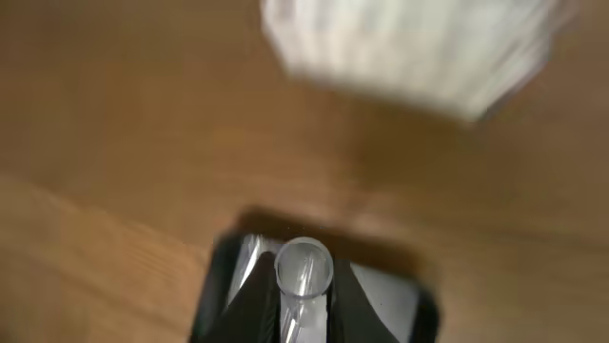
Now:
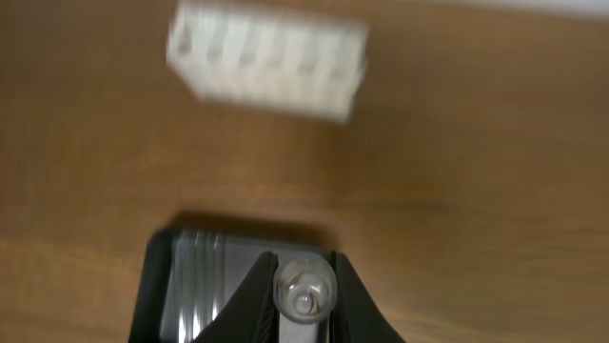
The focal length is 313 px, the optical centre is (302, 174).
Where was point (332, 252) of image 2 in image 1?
[424, 289]
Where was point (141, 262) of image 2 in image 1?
[204, 261]
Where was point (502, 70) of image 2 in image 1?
out of view
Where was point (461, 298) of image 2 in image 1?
out of view
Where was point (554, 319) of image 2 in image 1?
out of view
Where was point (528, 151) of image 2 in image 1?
out of view
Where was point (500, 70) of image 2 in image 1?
out of view
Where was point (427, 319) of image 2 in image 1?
out of view
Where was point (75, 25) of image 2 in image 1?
out of view
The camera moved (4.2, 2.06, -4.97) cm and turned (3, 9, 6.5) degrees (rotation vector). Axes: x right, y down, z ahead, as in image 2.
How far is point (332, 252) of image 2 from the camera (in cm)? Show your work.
In image 1: (424, 289)
Lens distortion: small
Without the rotation = (424, 289) rotated by (-3, -9, -6.5) degrees = (385, 290)
Shift in x = 385 − 332 = 53 px
Pixels from centre = 385 − 302 = 83 px
Depth = (focal length × move right − pixels from centre × move ahead) / shift = (313 × 4.2 − 83 × (-4.97)) / 53 = (1314.6 − (-412.51)) / 53 = 1727.11 / 53 = 32.6 cm
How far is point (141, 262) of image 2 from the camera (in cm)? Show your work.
In image 1: (204, 261)
Lens distortion: small
Without the rotation = (204, 261) rotated by (-3, -9, -6.5) degrees = (157, 299)
Shift in y = 299 − 262 = 37 px
Pixels from centre = 299 − 174 = 125 px
Depth = (focal length × move down − pixels from centre × move ahead) / shift = (313 × 2.06 − 125 × (-4.97)) / 37 = (644.78 − (-621.25)) / 37 = 1266.03 / 37 = 34.2 cm
